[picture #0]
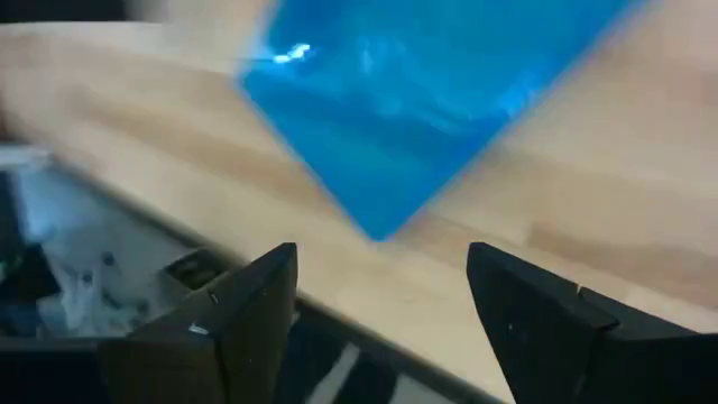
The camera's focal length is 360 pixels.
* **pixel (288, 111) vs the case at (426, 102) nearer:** the case at (426, 102)
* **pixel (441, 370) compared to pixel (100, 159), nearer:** pixel (441, 370)
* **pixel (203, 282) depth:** 275 millimetres
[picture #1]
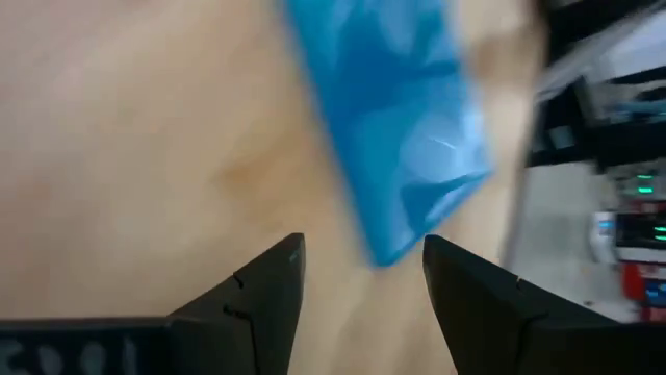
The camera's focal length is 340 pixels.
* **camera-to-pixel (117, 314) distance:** 109 millimetres
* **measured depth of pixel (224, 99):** 143 millimetres
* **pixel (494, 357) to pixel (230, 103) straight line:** 130 millimetres
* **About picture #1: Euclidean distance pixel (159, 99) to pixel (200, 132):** 18 millimetres
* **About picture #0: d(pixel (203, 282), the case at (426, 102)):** 209 millimetres
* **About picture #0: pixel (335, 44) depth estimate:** 197 millimetres
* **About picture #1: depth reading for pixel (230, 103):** 145 millimetres
